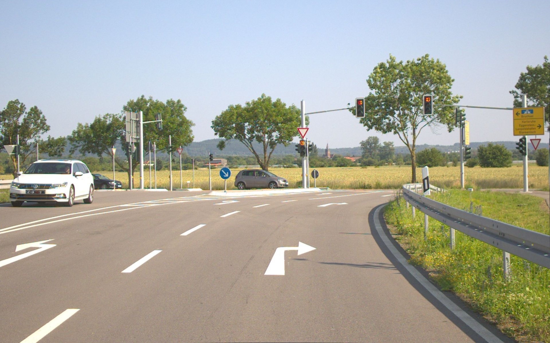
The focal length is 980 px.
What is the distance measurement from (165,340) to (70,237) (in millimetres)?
10342

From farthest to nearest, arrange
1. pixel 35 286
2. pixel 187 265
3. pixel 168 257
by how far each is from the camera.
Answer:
pixel 168 257, pixel 187 265, pixel 35 286

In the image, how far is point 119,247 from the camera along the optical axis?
16114 millimetres

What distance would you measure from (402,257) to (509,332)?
248 inches

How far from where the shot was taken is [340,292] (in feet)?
35.9

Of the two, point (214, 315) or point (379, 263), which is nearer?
point (214, 315)

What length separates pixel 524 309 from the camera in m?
9.61

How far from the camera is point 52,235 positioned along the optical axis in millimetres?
18243

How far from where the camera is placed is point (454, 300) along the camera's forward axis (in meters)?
10.4

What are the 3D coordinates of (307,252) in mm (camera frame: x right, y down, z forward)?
(550, 1325, 15538)

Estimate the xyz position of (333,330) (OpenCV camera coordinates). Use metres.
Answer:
(0.52, 1.40, 8.51)

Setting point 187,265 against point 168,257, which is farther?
point 168,257

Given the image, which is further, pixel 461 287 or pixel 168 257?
pixel 168 257

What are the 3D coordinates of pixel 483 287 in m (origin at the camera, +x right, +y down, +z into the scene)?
(2.35, 1.34, 11.01)

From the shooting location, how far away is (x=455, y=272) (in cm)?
1266

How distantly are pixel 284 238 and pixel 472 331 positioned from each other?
9.68 m

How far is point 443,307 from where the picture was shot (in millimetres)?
9815

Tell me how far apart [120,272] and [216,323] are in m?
4.11

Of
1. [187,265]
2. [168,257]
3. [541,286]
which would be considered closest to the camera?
[541,286]

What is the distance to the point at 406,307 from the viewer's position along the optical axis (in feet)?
32.3

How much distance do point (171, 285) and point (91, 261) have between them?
279 cm

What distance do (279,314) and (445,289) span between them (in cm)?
259

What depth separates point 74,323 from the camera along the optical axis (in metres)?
8.81
